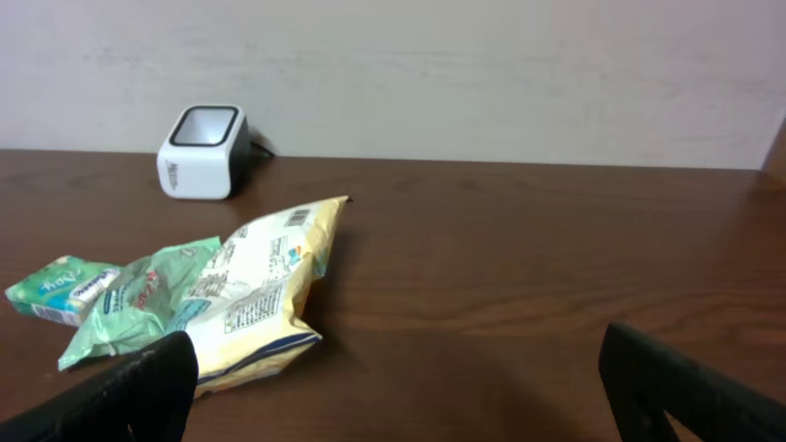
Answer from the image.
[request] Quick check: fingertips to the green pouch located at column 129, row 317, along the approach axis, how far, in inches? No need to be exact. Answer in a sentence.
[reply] Moving straight along its axis, the tool tip reaches the level of the green pouch located at column 129, row 317 after 6 in.
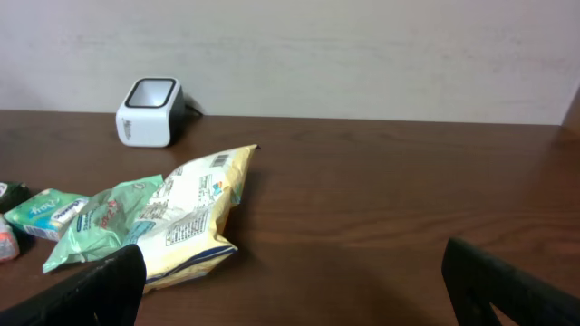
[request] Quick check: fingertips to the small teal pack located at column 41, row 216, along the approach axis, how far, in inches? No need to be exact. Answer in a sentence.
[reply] Moving straight along its axis, the tool tip reaches the level of the small teal pack located at column 41, row 216 after 7 in.
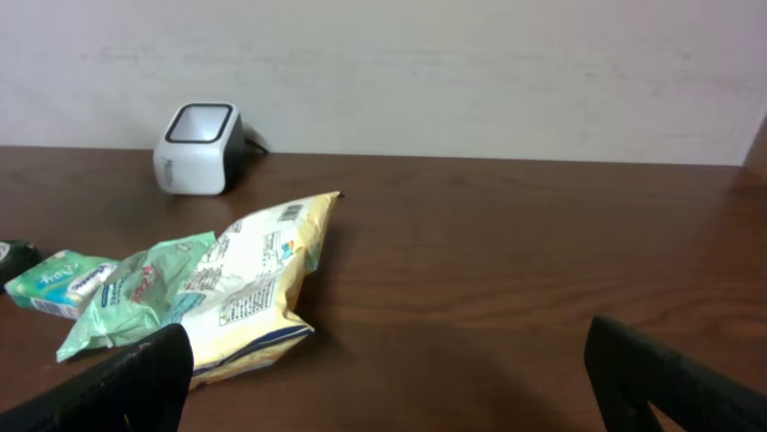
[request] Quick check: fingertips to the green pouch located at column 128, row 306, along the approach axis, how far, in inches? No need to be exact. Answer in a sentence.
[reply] Moving straight along its axis, the tool tip reaches the level of the green pouch located at column 128, row 306 after 6 in.
